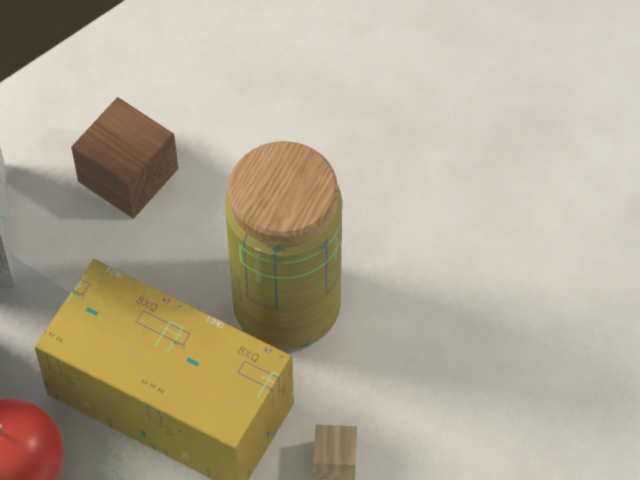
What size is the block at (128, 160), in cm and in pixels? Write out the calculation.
Physical size ≈ 6.1 cm
Edge pixels: (90, 126), (160, 188)
Size in the image = √((160 − 90)² + (188 − 126)²) = 94 px
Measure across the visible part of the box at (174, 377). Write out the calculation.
Physical size ≈ 14.9 cm
Edge pixels: (55, 317), (277, 430)
Size in the image = √((277 − 55)² + (430 − 317)²) = 249 px
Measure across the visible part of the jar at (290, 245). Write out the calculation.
Physical size ≈ 6.5 cm
Edge pixels: (228, 245), (341, 245)
Size in the image = 341 − 228 = 113 px
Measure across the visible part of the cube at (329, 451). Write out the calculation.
Physical size ≈ 2.4 cm
Edge pixels: (314, 451), (355, 453)
Size in the image = √((355 − 314)² + (453 − 451)²) = 41 px
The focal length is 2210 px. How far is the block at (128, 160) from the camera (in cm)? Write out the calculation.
Distance = focal length × physical size / size in the image = 2210 × 6.1 / 94 = 143.4 cm
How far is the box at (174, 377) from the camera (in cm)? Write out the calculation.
Distance = focal length × physical size / size in the image = 2210 × 14.9 / 249 = 132.2 cm
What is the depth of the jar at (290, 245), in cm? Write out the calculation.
Distance = focal length × physical size / size in the image = 2210 × 6.5 / 113 = 127.1 cm
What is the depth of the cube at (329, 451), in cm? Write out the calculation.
Distance = focal length × physical size / size in the image = 2210 × 2.4 / 41 = 129.4 cm
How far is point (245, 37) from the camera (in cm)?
146.9
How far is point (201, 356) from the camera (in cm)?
128.0
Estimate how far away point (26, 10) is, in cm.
206.6
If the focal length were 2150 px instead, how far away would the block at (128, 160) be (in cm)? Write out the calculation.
Distance = focal length × physical size / size in the image = 2150 × 6.1 / 94 = 139.5 cm
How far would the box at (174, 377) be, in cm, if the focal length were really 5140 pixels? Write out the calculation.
Distance = focal length × physical size / size in the image = 5140 × 14.9 / 249 = 307.6 cm
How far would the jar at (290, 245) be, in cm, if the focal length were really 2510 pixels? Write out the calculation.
Distance = focal length × physical size / size in the image = 2510 × 6.5 / 113 = 144.4 cm
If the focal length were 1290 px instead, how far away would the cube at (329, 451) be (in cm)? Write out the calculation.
Distance = focal length × physical size / size in the image = 1290 × 2.4 / 41 = 75.5 cm
